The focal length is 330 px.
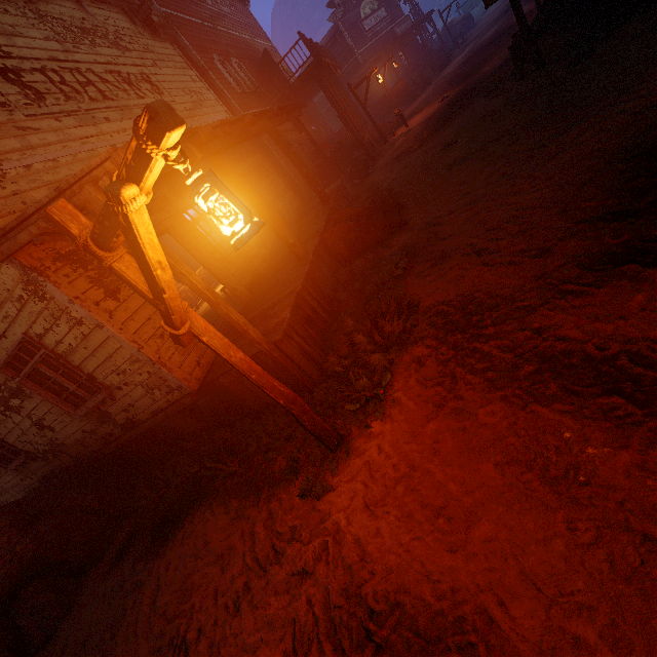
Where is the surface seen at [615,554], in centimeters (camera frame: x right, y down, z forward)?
(155, 122, 177)

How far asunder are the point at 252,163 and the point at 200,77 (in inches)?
133

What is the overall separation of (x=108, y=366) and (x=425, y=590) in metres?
5.36

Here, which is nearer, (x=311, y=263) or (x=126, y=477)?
(x=311, y=263)

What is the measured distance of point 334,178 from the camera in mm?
14797

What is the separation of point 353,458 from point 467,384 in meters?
1.41

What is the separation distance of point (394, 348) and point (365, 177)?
12857mm

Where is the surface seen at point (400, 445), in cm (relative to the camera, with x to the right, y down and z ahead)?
(70, 113, 320)

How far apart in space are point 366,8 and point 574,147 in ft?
109

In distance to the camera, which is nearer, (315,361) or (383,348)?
(383,348)

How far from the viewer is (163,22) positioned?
1024cm

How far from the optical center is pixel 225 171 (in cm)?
609

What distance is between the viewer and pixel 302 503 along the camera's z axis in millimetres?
3535

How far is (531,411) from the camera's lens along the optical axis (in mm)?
2607

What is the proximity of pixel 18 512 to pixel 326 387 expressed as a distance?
611 centimetres

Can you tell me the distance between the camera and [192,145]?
484 cm

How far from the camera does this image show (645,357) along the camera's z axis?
2338mm

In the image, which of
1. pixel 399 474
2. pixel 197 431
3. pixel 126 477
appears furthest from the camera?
pixel 126 477

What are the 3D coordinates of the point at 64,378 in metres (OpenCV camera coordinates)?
(-4.65, 0.88, 5.78)

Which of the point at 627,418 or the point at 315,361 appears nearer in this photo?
the point at 627,418

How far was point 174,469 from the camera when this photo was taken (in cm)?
608

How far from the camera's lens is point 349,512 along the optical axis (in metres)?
3.06

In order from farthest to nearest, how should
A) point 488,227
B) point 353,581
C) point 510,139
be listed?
point 510,139 > point 488,227 > point 353,581
